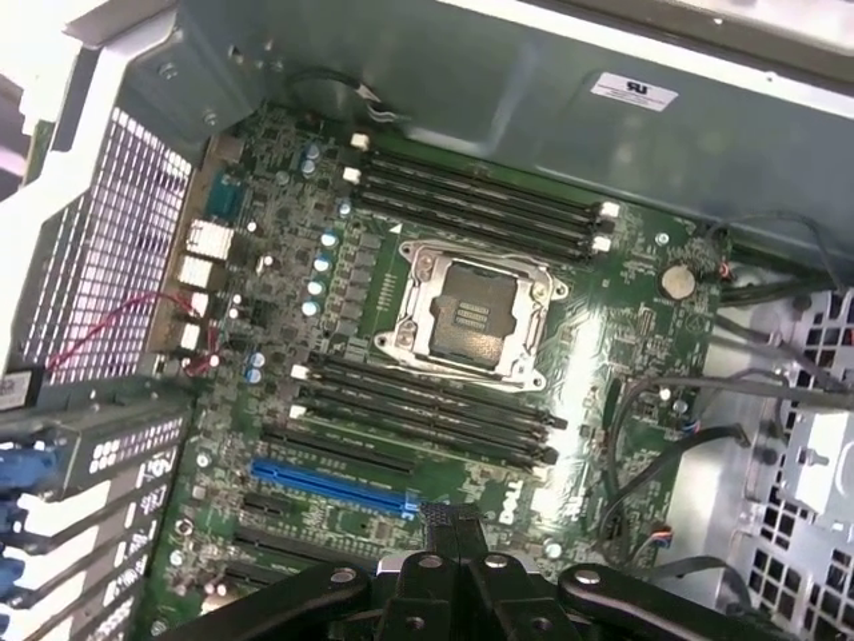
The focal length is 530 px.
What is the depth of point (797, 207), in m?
0.266
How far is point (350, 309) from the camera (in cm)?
30.4
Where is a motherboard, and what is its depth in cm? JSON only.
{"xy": [431, 317], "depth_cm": 30.5}
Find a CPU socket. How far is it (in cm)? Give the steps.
Location: (470, 323)
Edge pixels: (403, 297), (542, 332)
Span in pixels = √((542 − 403)² + (332 − 297)²) = 143 px
Actual span ≈ 8.4 cm
Depth = focal length × actual span / span in pixels = 530 × 8.4 / 143 = 31.1 cm
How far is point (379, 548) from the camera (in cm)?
30.7
